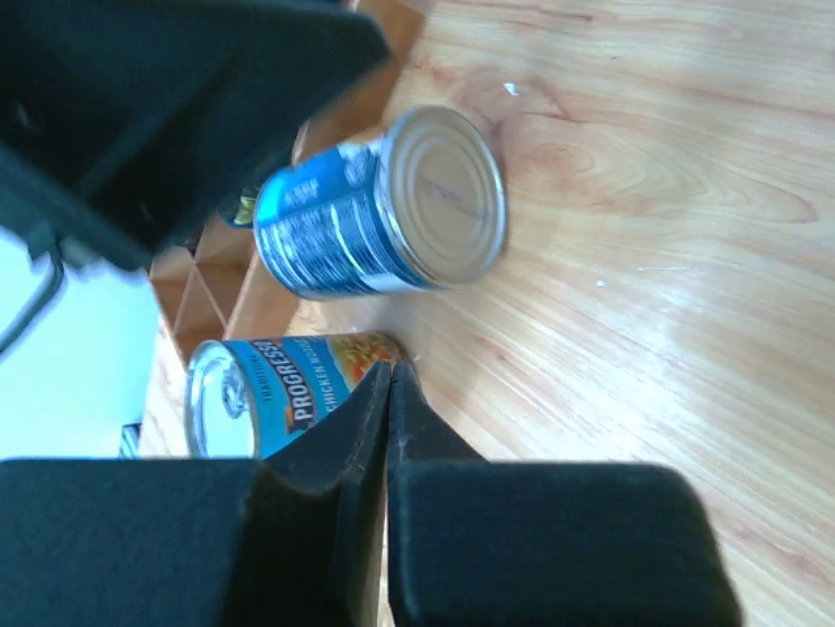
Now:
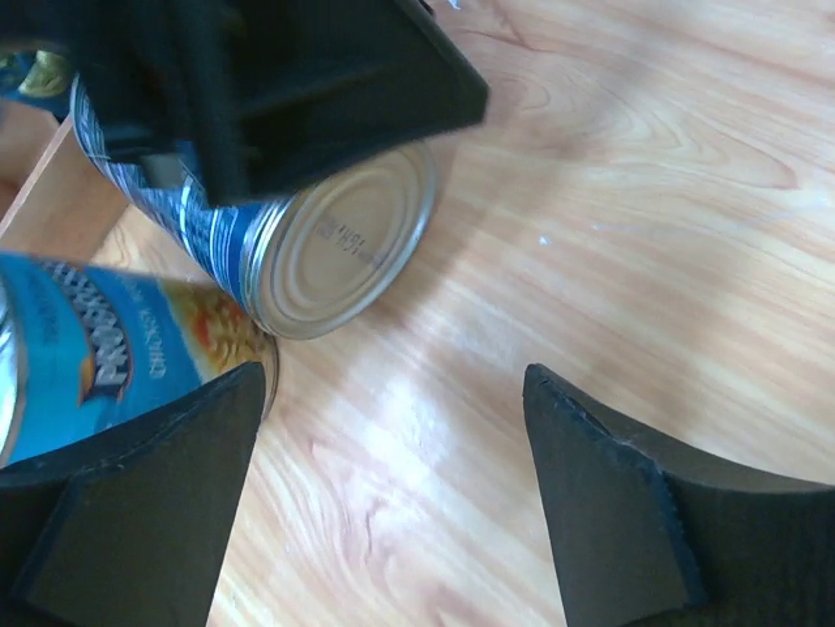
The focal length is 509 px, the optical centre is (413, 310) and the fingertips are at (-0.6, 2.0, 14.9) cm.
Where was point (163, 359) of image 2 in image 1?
[334, 400]
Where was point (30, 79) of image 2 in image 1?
[239, 215]
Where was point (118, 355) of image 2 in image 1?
[305, 403]
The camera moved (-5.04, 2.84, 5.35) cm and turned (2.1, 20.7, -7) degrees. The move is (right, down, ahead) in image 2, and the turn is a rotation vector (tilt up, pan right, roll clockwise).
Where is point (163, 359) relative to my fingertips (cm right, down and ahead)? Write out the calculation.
In image 1: (334, 400)
Lens distortion: small
With the camera's turn undone = (334, 400) rotated by (-2.1, -20.7, 7) degrees = (110, 409)
Shift in x = 110 − 163 = -53 px
Pixels from centre = 110 − 413 = -303 px
Depth = (focal length × move right − pixels from centre × move ahead) / shift = (509 × (-5.04) − (-303) × 5.35) / (-53) = (-2565.36 − (-1621.05)) / (-53) = -944.31 / (-53) = 17.8 cm
Right of the camera = (x − centre x) × depth / focal length = (163 − 413) × 17.8 / 509 = -8.7 cm
Down from the camera = (y − centre y) × depth / focal length = (359 − 310) × 17.8 / 509 = 1.7 cm
Offset = (right, down, depth) − fingertips = (-8.7, 1.7, 17.8) − (-0.6, 2.0, 14.9) = (-8.1, -0.3, 2.9) cm
Is that point where the fingertips would close? no
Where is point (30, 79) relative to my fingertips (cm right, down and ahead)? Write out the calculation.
In image 1: (239, 215)
Lens distortion: small
With the camera's turn undone = (239, 215) rotated by (-2.1, -20.7, 7) degrees = (12, 178)
Shift in y = 178 − 79 = 99 px
Pixels from centre = 178 − 310 = -132 px
Depth = (focal length × move down − pixels from centre × move ahead) / shift = (509 × 2.84 − (-132) × 5.35) / 99 = (1445.56 − (-706.2)) / 99 = 2151.76 / 99 = 21.7 cm
Right of the camera ≈ -16.5 cm
Down from the camera ≈ -10.0 cm
Offset = (right, down, depth) − fingertips = (-16.5, -10.0, 21.7) − (-0.6, 2.0, 14.9) = (-15.9, -12.0, 6.8) cm
Is that point where the fingertips would close? no
